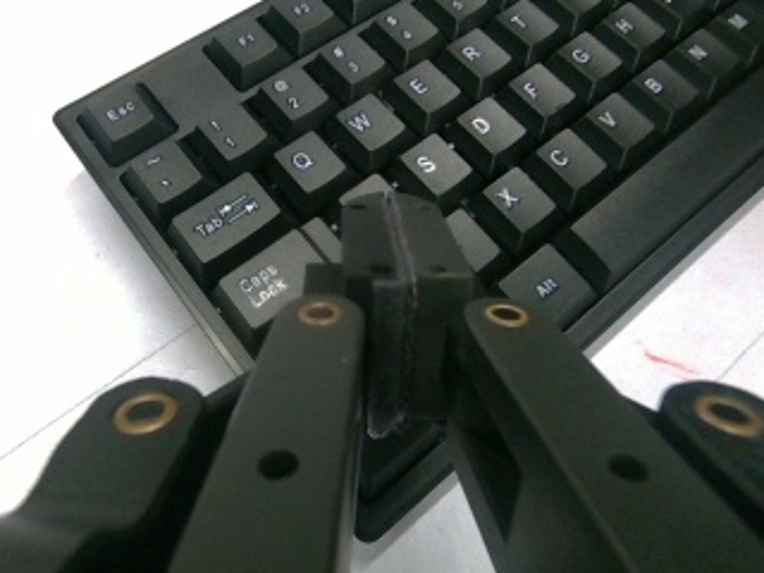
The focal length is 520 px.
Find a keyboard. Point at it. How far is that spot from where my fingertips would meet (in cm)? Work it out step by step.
Where the fingertips would meet: pixel (371, 264), depth ≈ 10.8 cm
Keyboard: pixel (588, 122), depth ≈ 13.2 cm
Ahead = object depth − fingertip depth = 13.2 − 10.8 = 2.4 cm
Right of the fingertips ≈ 5.7 cm
Down from the fingertips ≈ -3.7 cm
Total distance = √(ahead² + right² + down²) = √(2.4² + 5.7² + (-3.7)²) = 7.2 cm
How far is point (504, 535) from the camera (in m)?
0.067
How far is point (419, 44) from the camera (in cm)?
13.8
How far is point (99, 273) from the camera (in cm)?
13.4
